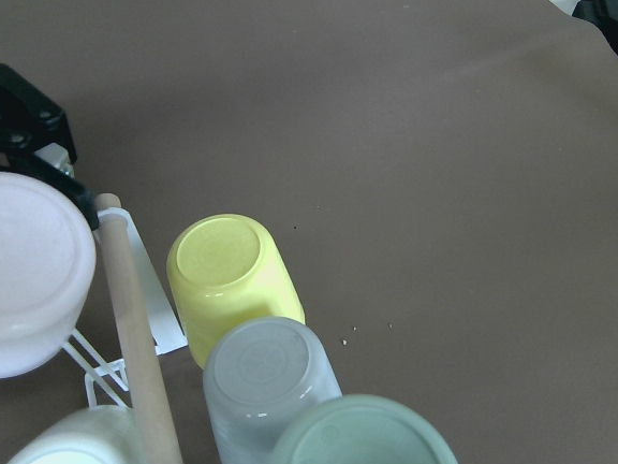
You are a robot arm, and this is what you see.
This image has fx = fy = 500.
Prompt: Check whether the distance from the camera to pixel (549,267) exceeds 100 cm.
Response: No.

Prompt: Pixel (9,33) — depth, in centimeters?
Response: About 63.7 cm from the camera.

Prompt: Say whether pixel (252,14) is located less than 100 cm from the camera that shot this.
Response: Yes.

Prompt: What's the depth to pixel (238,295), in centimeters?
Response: It's about 24.6 cm away.

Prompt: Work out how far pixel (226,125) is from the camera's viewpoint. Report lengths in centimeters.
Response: I'd estimate 54.5 cm.

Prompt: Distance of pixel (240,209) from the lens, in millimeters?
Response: It's about 477 mm away.

